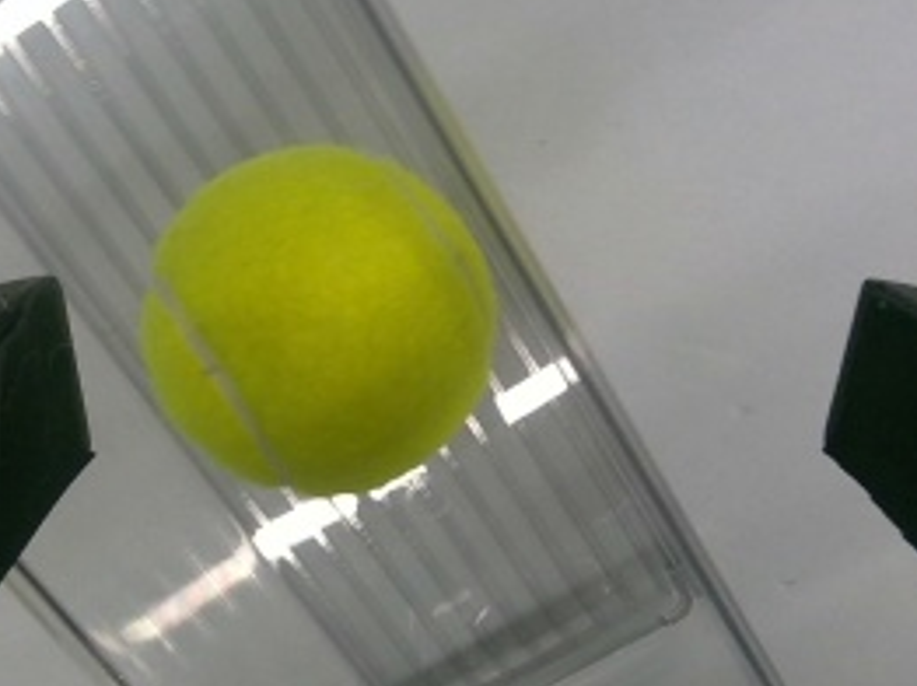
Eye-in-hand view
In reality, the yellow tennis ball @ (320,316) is 6 centimeters wide.
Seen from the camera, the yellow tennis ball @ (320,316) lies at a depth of 12 centimeters.
